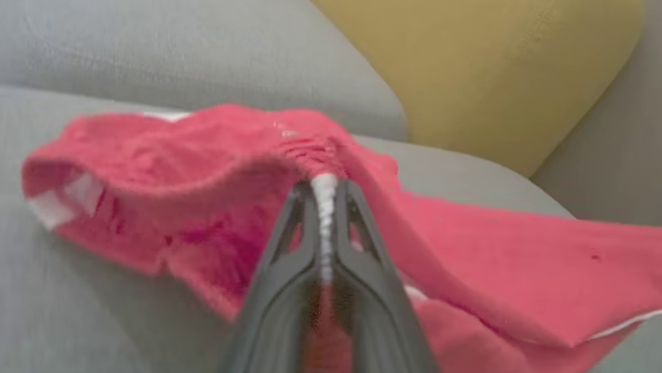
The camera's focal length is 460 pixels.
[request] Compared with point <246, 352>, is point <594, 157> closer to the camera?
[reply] no
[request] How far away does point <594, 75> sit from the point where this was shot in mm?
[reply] 762mm
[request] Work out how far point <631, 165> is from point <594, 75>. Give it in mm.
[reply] 178mm
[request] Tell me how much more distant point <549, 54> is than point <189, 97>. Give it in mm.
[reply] 182mm
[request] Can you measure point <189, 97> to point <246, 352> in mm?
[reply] 470mm
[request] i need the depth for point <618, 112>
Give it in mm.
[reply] 821mm
